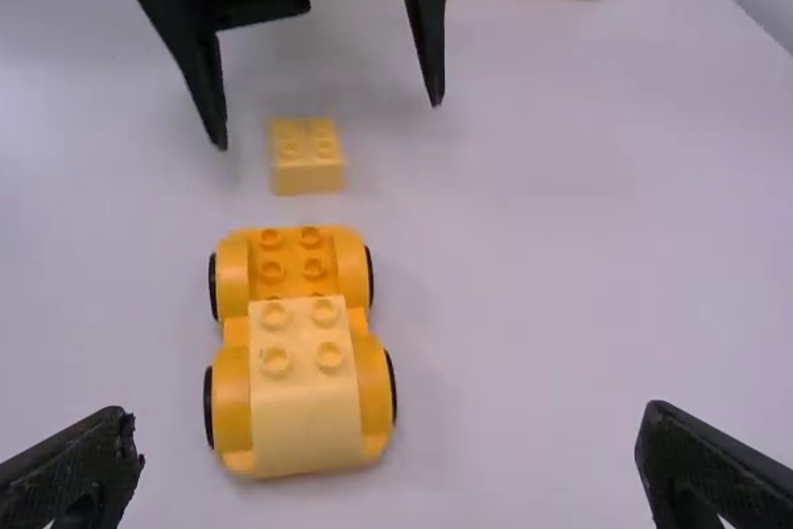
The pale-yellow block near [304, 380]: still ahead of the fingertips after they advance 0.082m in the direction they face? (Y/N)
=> N.
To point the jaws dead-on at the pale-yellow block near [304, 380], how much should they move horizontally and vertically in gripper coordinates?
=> 0.024m left; 0.030m down.
